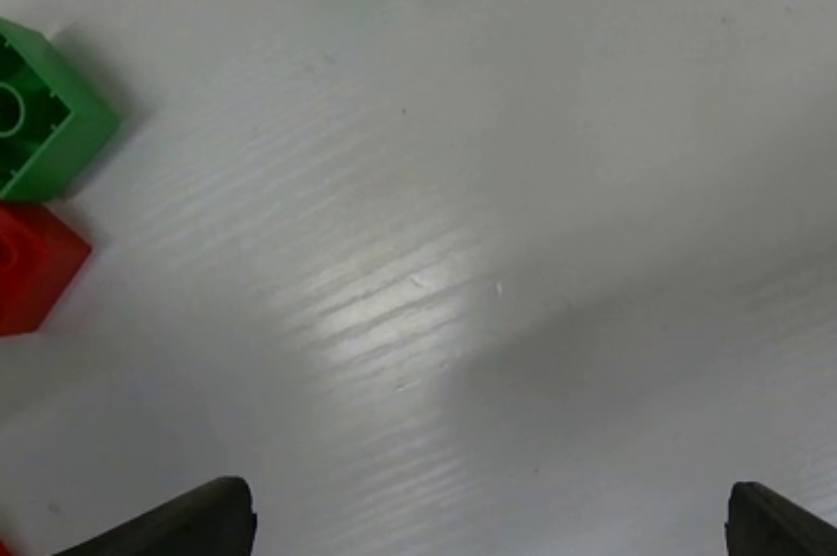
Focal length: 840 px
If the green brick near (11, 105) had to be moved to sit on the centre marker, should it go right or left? Right.
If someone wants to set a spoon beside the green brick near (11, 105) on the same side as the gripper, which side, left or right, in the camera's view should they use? Right.
